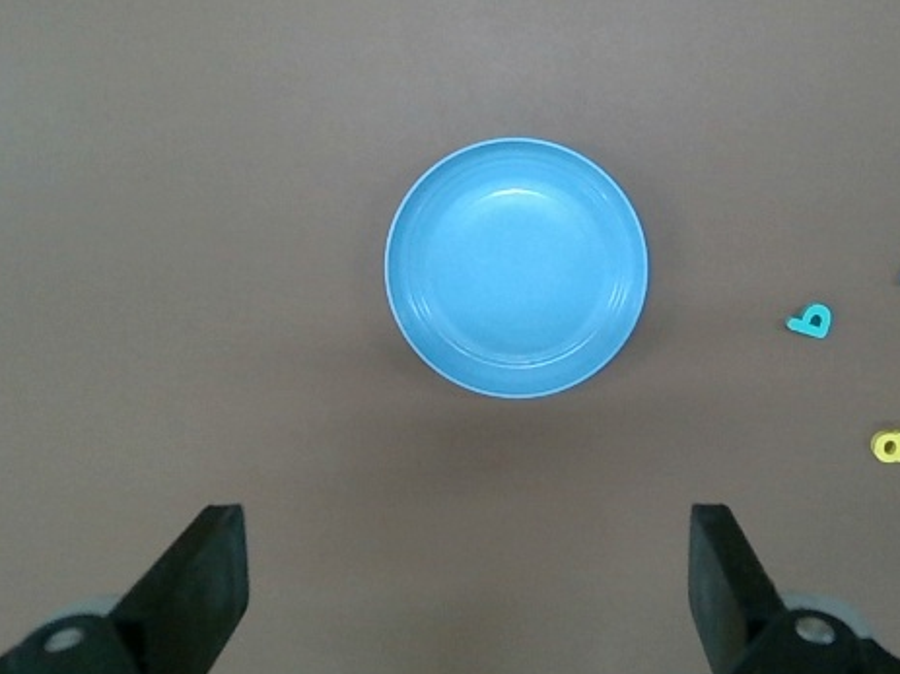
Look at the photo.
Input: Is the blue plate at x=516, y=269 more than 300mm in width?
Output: nope
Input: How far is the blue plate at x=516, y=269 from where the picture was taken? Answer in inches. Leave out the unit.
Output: 23.1
